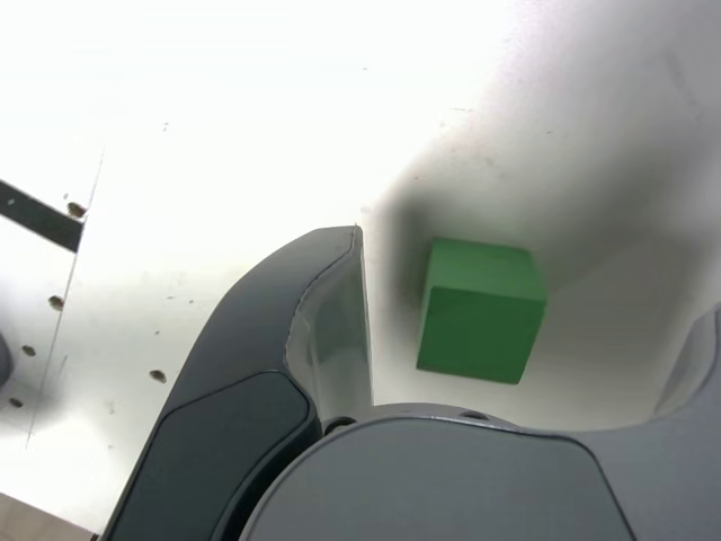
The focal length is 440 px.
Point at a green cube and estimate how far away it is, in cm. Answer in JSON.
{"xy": [484, 298], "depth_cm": 15.3}
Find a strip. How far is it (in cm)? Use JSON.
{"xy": [24, 209], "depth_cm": 21.0}
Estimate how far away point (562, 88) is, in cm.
15.0
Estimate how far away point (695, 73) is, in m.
0.142
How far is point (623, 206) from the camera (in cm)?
16.7
